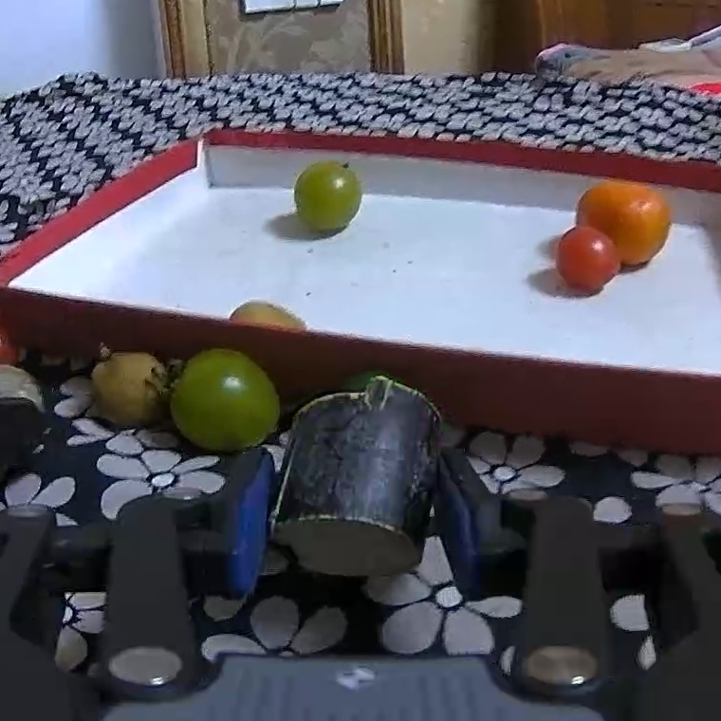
> Tell me the width of the green tomato seen at (223,402) in the real world. [cm] Reply in plain English.
Around 3.4cm, I'd say.
> please estimate depth for the green tomato seen at (223,402)
[cm] Reply in plain English.
That's 21.1cm.
